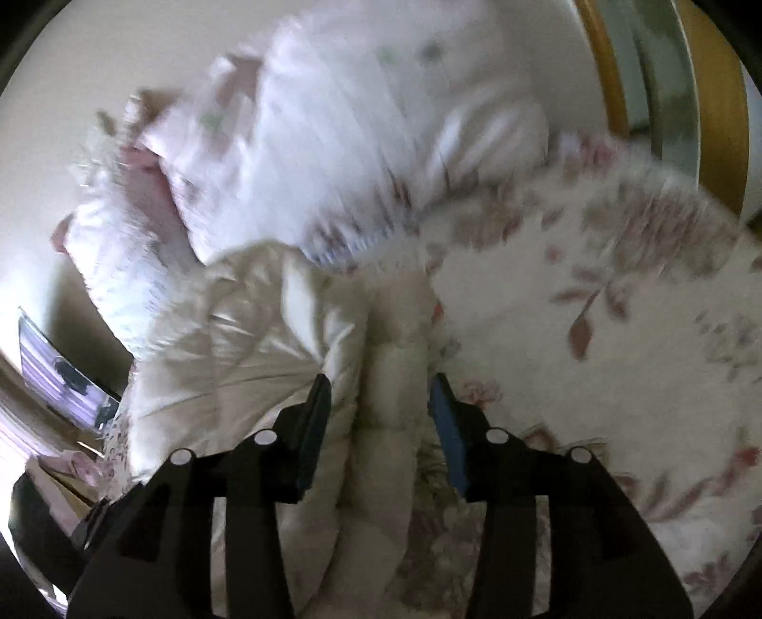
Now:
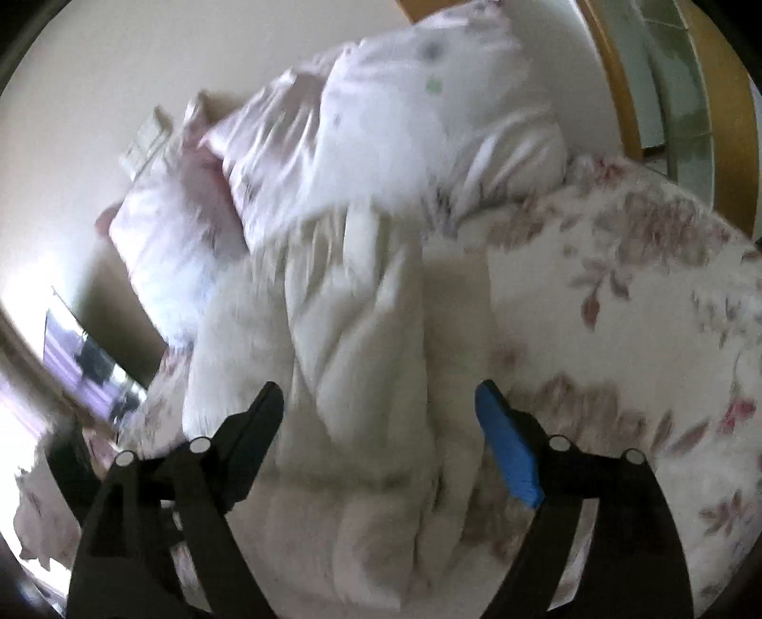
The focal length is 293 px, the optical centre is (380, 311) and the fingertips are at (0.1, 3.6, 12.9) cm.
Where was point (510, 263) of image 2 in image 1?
[481, 268]
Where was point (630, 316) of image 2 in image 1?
[628, 342]
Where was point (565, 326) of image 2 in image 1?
[549, 356]
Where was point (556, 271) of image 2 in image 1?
[539, 281]
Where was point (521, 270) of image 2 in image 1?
[495, 278]
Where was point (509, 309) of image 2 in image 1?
[481, 331]
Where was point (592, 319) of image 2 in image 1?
[582, 347]
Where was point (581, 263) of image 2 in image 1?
[568, 270]
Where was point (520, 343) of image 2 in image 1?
[495, 378]
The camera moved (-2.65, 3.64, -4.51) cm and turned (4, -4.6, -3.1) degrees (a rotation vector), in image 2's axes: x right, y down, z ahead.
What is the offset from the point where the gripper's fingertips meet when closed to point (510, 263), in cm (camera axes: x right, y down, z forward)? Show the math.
In image 1: (481, 268)
Lens distortion: too large to triangulate
Estimated depth ≈ 29.4 cm
Right of the camera ≈ 14.1 cm
Down from the camera ≈ -5.2 cm
From the fingertips = (right, down, depth) − fingertips = (14.1, -5.2, 29.4) − (0.1, 3.6, 12.9) = (14.0, -8.8, 16.5) cm
Between the fingers? no
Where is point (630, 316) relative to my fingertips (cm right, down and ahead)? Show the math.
In image 1: (628, 342)
Lens distortion: too large to triangulate
Estimated depth ≈ 17.4 cm
Right of the camera ≈ 20.5 cm
Down from the camera ≈ 0.4 cm
From the fingertips = (right, down, depth) − fingertips = (20.5, 0.4, 17.4) − (0.1, 3.6, 12.9) = (20.4, -3.2, 4.5) cm
Between the fingers? no
